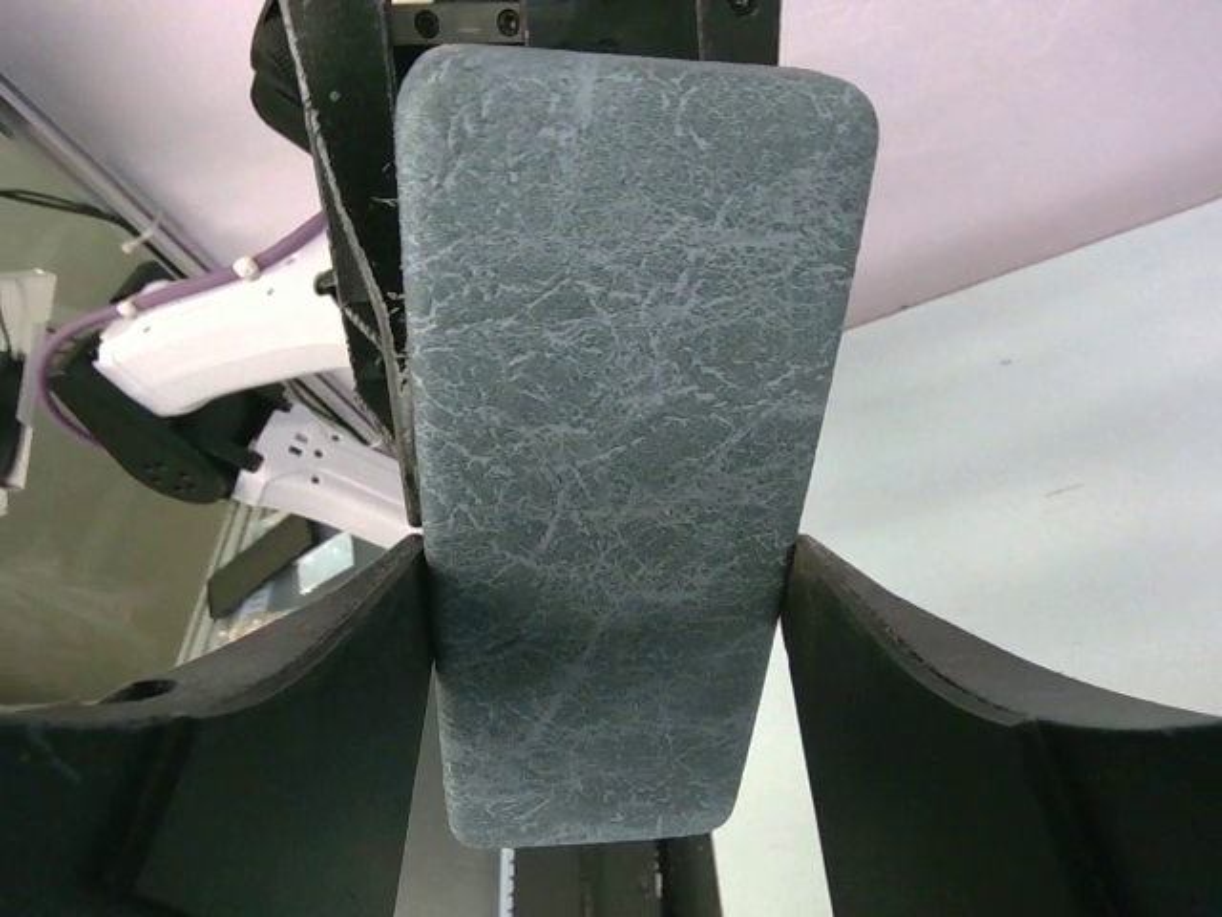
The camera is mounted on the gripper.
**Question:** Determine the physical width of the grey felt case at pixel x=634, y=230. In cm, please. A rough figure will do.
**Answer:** 6

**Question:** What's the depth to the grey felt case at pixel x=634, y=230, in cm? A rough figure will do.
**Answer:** 10

